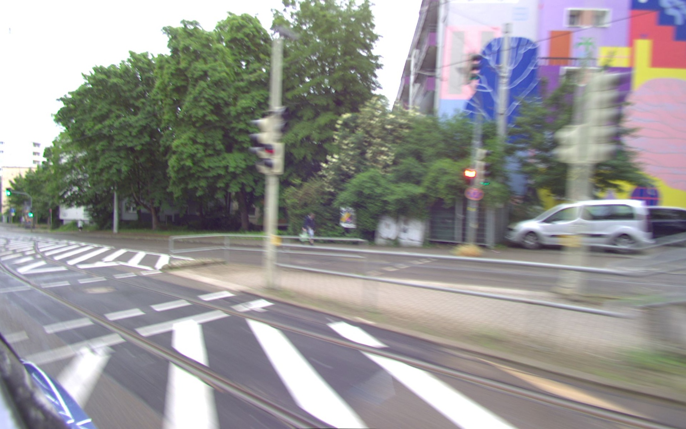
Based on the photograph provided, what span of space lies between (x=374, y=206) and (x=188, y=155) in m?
15.3

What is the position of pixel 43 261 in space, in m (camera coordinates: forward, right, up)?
(12.59, -10.39, -1.64)

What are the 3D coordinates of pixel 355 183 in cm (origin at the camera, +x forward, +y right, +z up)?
(1671, 84, 137)

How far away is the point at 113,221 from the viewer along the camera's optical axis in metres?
43.2

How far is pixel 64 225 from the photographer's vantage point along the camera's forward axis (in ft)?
171

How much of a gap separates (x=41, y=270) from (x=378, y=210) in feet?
40.4

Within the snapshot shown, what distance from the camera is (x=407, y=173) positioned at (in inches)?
682

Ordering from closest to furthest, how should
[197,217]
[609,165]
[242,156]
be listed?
[609,165] < [242,156] < [197,217]

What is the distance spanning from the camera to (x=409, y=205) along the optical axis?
1561 cm

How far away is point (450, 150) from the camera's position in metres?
16.0

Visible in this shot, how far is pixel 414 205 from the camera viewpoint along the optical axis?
1558cm

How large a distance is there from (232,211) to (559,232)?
4597cm

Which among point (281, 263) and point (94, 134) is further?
point (94, 134)

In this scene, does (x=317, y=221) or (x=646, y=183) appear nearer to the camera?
(x=646, y=183)

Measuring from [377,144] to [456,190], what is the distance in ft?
17.5

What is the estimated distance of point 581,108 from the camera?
588cm

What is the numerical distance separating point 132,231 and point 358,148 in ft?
96.3

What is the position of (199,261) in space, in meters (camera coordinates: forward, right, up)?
(10.55, -4.08, -1.39)

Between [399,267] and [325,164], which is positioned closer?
[399,267]

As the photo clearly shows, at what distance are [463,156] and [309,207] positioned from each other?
8284 millimetres

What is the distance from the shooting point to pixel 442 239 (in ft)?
54.3

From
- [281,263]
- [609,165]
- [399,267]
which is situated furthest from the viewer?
[609,165]

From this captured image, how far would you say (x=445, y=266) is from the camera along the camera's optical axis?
949 centimetres
